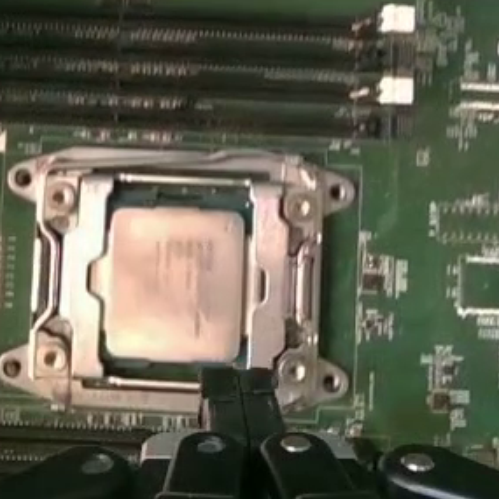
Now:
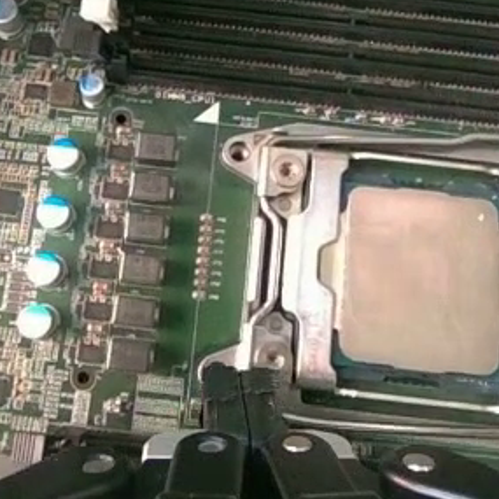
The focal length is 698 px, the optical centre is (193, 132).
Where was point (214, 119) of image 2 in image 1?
[2, 148]
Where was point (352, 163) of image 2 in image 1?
[118, 185]
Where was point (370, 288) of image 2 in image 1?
[131, 295]
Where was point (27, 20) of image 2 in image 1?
out of view
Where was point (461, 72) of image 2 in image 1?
[223, 89]
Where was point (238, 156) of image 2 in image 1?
[24, 181]
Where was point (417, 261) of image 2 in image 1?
[171, 270]
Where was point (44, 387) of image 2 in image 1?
out of view
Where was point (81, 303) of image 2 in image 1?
out of view
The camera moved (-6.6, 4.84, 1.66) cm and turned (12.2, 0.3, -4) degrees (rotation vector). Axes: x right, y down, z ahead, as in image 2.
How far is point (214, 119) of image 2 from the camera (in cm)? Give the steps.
Match in image 1: (2, 148)
Lens distortion: small
Without the rotation = (2, 148) rotated by (-12.2, -0.3, 4) degrees = (-13, 286)
Disparity in x = -13 − 214 = -227 px
Pixels from centre = -13 − 193 = -206 px
Depth = (focal length × move right − pixels from centre × move ahead) ÷ disparity = (698 × (-6.6) − (-206) × 1.66) ÷ (-227) = (-4606.8 − (-341.96)) ÷ (-227) = -4264.84 ÷ (-227) = 18.8 cm
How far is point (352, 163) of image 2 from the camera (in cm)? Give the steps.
Match in image 1: (118, 185)
Lens distortion: small
Without the rotation = (118, 185) rotated by (-12.2, -0.3, 4) degrees = (102, 333)
Disparity in x = 102 − 352 = -250 px
Pixels from centre = 102 − 193 = -91 px
Depth = (focal length × move right − pixels from centre × move ahead) ÷ disparity = (698 × (-6.6) − (-91) × 1.66) ÷ (-250) = (-4606.8 − (-151.06)) ÷ (-250) = -4455.74 ÷ (-250) = 17.8 cm
